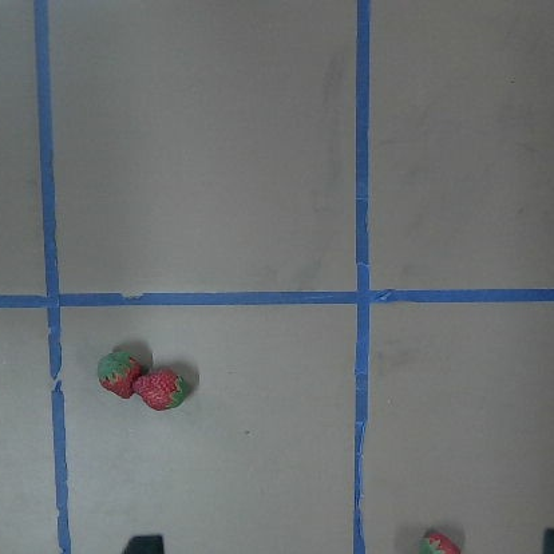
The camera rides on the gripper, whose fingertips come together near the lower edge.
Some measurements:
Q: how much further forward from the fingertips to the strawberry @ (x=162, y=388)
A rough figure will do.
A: 30 cm
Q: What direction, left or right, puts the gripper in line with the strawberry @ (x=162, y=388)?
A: left
